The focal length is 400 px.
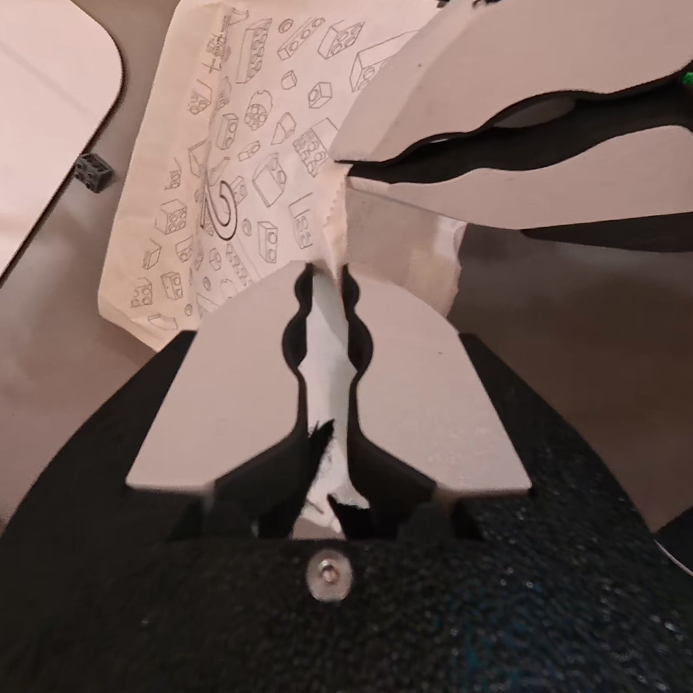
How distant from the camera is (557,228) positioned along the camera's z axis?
0.109 metres

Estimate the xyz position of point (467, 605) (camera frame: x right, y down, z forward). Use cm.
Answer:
(1.4, 2.9, 5.2)

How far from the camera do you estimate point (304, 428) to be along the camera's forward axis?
7.5 cm

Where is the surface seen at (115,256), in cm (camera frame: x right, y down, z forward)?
(-13.9, -5.6, 22.7)

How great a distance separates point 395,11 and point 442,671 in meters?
0.170

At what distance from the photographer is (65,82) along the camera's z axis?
0.204 m

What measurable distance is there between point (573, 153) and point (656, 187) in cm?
2.1

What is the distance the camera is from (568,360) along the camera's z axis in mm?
263

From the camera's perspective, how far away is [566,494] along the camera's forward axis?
0.223 ft

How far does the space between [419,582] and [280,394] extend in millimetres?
40

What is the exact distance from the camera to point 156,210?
0.694 ft

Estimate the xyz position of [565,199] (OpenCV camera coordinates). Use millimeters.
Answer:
(55, -38, 100)

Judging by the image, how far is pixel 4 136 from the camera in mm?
212

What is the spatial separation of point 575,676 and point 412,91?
0.101 m

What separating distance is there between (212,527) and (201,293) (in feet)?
0.484

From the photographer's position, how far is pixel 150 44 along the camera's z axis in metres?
0.202

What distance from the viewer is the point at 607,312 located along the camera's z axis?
0.835 feet

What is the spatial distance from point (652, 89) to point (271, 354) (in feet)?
0.331
